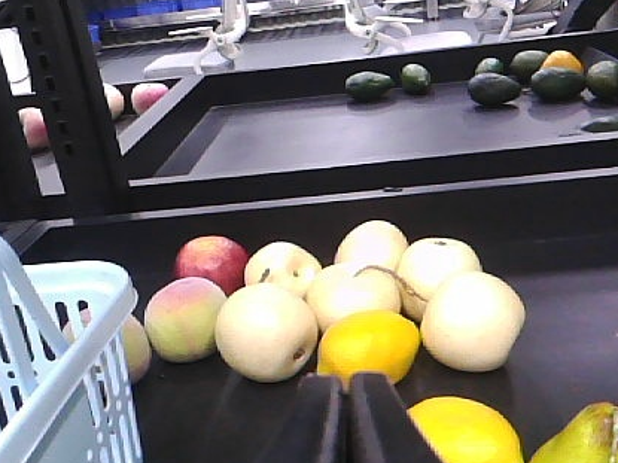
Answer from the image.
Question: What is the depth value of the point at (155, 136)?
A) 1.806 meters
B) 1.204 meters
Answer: B

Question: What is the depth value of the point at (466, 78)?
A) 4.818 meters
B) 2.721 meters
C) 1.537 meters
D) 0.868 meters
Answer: C

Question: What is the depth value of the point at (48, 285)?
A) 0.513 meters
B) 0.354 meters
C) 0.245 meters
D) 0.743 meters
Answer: A

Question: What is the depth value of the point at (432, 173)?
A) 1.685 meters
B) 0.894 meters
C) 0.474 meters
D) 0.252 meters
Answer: B

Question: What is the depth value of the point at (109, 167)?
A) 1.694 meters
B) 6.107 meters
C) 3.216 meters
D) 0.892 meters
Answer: D

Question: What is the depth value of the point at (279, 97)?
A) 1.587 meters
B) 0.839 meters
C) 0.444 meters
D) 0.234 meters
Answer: A

